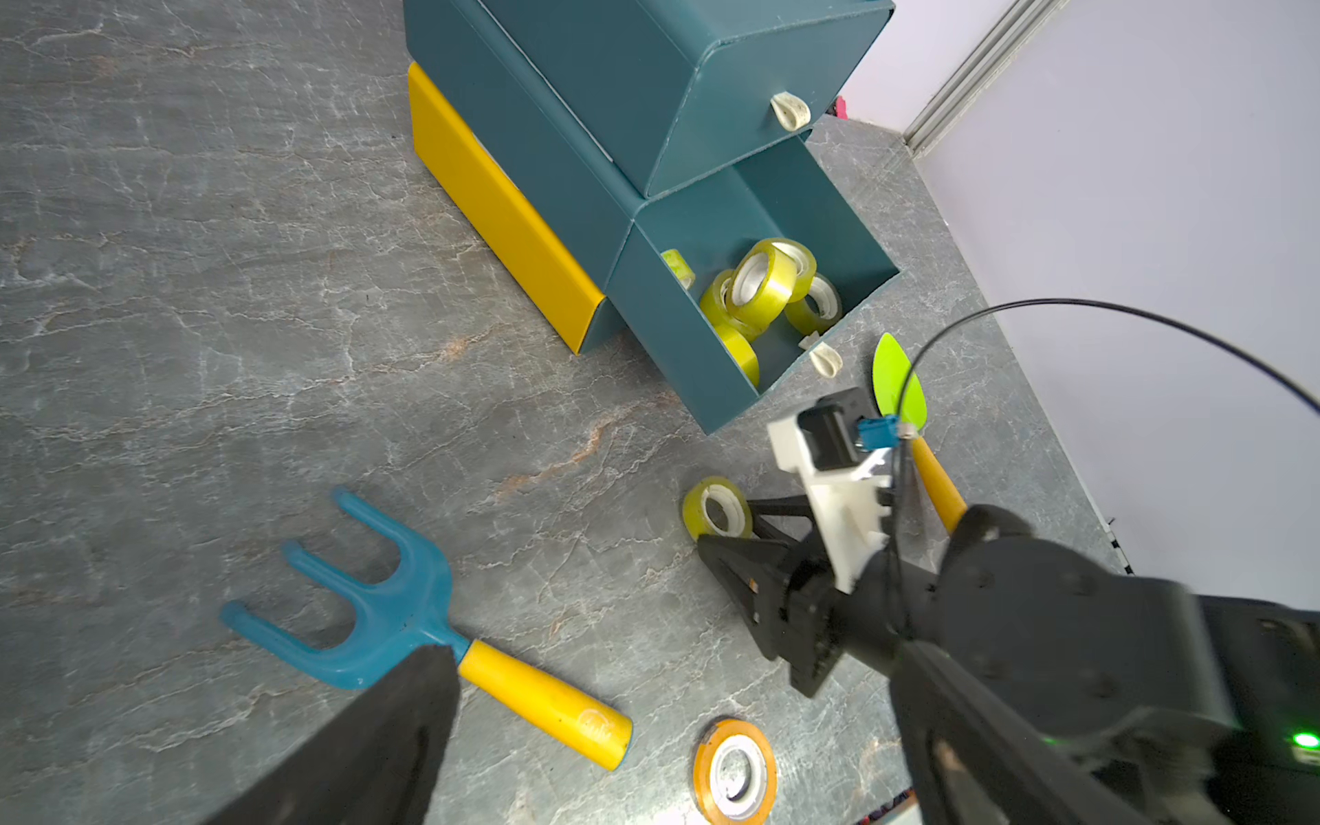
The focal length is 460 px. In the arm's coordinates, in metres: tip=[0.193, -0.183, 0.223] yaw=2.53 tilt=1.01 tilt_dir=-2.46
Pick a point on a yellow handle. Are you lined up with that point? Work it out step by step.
Yellow handle: pixel (545, 703)
Going straight down, the gripper lands at: (522, 667)
Gap right in the picture ≈ 0.015 m
Gap up in the picture ≈ -0.015 m
Picture right, in the arm's axes = (cos(yaw), sin(yaw)) = (cos(2.53), sin(2.53)) = (-0.819, 0.574)
Picture up, in the arm's axes = (-sin(yaw), cos(yaw)) = (-0.574, -0.819)
Move = gap right × picture right + gap up × picture up = 0.015 × (-0.819, 0.574) + (-0.015) × (-0.574, -0.819) = (-0.004, 0.021) m
Goal = tip + move = (0.193, -0.183) + (-0.004, 0.021) = (0.189, -0.162) m
Distance to move = √((-0.004)² + 0.021²) = 0.021 m
Lined up (within 0.02 m)? 0.021 ≥ 0.02, so no
